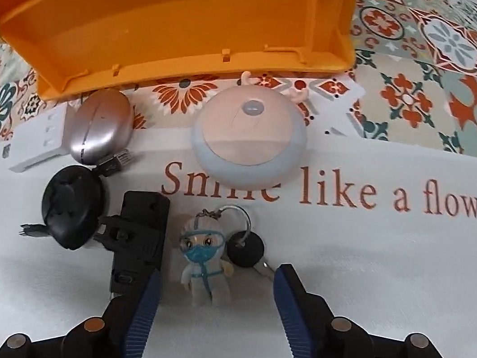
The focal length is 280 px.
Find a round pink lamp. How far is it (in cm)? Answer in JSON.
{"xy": [249, 132], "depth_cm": 15.3}
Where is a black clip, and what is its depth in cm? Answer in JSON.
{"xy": [139, 242], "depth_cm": 16.1}
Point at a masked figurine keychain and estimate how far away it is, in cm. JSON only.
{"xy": [206, 256], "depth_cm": 15.0}
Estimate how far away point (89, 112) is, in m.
0.185
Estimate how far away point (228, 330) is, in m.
0.157
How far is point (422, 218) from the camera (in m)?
0.152
